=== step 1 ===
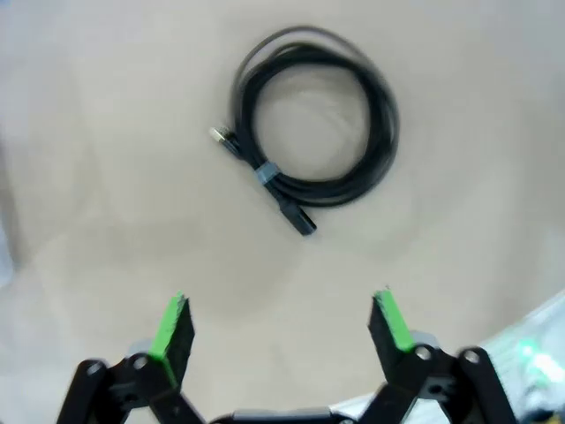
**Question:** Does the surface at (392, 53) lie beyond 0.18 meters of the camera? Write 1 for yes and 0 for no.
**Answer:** 1

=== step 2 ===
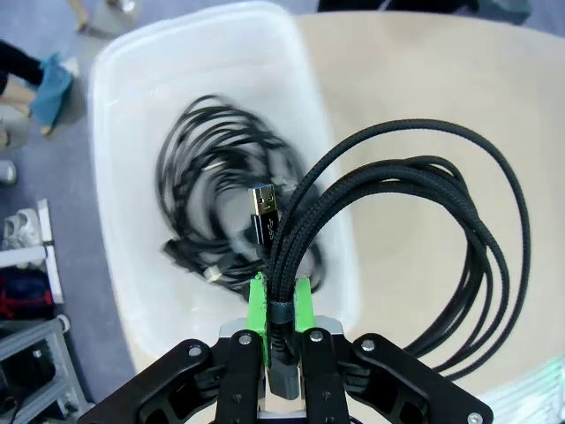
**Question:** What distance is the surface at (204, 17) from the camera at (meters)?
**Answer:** 0.268 meters.

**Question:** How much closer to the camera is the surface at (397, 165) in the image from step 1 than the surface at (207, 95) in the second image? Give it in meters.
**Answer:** 0.103 meters.

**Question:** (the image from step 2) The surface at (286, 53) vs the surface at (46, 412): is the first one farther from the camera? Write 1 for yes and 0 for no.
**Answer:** 0

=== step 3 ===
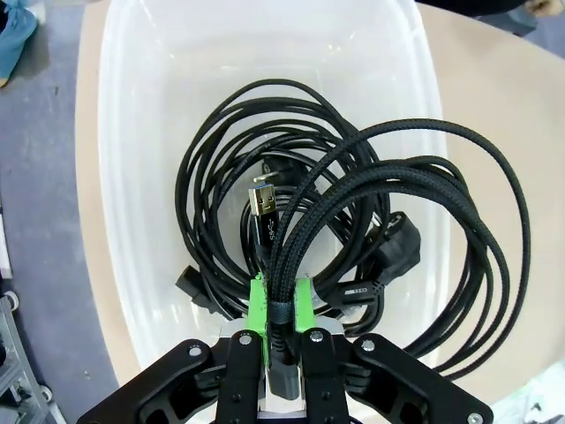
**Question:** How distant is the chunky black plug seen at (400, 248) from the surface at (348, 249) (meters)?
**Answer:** 0.039 meters.

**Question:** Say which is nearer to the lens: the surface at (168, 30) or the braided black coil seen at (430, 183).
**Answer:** The braided black coil seen at (430, 183).

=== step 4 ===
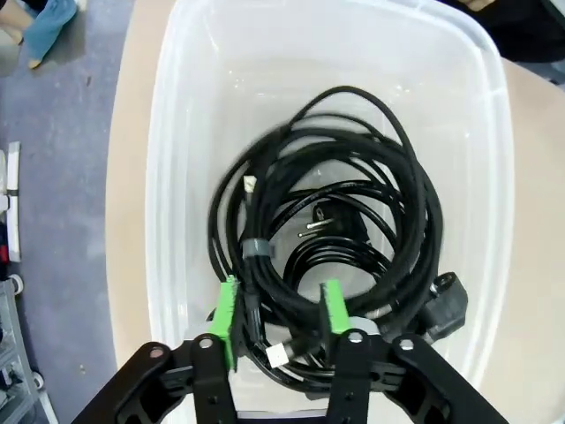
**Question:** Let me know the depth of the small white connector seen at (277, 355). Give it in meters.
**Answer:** 0.173 meters.

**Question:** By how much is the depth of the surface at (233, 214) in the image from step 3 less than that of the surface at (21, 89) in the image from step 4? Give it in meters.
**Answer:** 0.704 meters.

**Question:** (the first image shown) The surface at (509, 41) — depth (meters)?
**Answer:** 0.254 meters.

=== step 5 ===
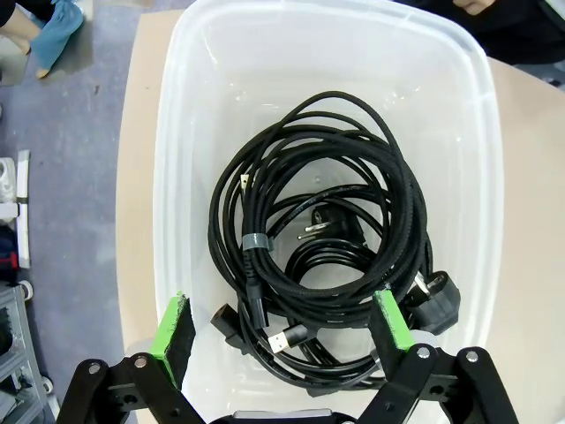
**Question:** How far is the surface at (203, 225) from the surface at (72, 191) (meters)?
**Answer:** 1.140 meters.

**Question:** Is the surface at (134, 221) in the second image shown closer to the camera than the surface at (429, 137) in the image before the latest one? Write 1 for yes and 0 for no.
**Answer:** 0

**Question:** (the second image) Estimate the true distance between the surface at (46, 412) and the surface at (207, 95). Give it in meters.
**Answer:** 1.553 meters.

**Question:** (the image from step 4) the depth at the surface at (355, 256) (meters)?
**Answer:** 0.223 meters.

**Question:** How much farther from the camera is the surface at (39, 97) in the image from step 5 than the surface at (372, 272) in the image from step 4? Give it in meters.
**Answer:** 0.817 meters.

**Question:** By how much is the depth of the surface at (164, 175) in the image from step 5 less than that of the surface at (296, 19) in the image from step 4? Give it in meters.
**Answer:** 0.024 meters.

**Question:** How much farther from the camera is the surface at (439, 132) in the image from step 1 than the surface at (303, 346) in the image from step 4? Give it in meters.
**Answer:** 0.090 meters.

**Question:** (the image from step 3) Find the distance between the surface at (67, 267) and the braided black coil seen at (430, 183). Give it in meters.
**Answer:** 1.323 meters.

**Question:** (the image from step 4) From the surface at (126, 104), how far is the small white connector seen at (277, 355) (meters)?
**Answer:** 0.234 meters.

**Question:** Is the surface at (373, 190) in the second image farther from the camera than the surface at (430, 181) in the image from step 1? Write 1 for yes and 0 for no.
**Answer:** 0

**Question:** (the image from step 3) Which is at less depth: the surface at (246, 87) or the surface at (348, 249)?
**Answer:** The surface at (348, 249).

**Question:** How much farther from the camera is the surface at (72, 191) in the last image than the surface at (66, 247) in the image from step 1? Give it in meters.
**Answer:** 0.818 meters.

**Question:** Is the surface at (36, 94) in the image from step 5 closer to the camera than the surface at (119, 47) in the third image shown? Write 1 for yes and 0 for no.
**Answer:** 0

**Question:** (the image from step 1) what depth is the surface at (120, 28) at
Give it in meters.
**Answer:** 0.246 meters.

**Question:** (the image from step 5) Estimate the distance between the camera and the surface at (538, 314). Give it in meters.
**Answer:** 0.326 meters.

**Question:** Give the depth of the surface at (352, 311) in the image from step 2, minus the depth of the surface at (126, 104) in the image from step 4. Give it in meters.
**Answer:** 0.137 meters.

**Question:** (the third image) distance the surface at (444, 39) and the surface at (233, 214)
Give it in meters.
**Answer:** 0.319 meters.

